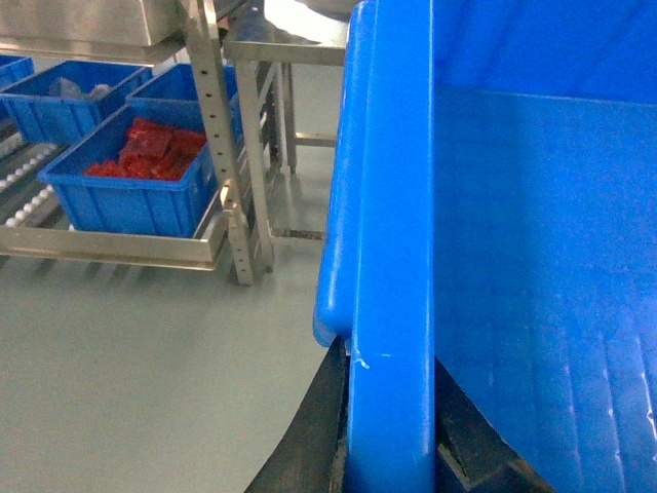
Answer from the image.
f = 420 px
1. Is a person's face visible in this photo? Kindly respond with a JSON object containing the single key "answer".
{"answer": "no"}
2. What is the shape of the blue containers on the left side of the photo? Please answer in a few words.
Rectangular, with open tops
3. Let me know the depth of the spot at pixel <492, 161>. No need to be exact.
27 cm
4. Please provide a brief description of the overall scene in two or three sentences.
The photo shows an indoor work area with a plain greyish floor and metal framework. A large bright blue surface fills the right side, and a long blue form runs down the middle with dark, pointed parts near the bottom. Blue containers, one holding red items, stand on a metal structure at the left.
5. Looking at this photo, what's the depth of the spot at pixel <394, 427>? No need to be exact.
7 cm
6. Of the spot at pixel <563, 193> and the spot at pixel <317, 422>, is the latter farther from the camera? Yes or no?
no
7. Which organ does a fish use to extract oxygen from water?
A fish uses its gills to extract oxygen from water.
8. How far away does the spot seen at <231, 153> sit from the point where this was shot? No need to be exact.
96 cm
